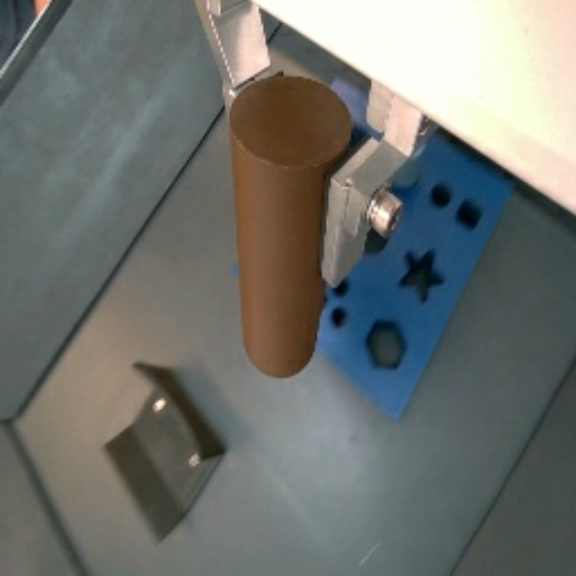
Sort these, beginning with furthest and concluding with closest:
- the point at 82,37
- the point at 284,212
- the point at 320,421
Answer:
the point at 82,37
the point at 320,421
the point at 284,212

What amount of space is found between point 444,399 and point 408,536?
12.1cm

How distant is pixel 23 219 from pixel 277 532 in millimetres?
461

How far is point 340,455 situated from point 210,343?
0.20 meters

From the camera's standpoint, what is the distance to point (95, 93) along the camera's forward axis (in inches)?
18.92

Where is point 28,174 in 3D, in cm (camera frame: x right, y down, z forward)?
(-34.5, -11.6, 47.3)

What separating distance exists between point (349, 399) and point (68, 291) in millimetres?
421

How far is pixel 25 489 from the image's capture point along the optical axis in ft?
1.61

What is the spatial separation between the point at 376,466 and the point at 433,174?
260 millimetres

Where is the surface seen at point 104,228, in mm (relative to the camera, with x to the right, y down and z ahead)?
(-262, -66, 516)

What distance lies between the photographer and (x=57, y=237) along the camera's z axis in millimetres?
498

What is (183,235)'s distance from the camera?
1.709 ft

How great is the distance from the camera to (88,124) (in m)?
0.48

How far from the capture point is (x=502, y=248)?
413 mm

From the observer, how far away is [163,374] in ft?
1.50

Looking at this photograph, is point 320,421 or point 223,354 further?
point 223,354

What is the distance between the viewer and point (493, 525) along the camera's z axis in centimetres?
35.6

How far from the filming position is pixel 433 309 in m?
0.37

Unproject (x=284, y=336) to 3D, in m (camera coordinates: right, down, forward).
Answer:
(0.001, 0.016, 0.157)

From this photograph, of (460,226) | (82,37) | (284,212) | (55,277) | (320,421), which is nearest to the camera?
(284,212)

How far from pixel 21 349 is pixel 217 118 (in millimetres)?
391

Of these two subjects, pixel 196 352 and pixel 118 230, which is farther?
pixel 118 230

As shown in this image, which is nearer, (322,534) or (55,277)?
(322,534)
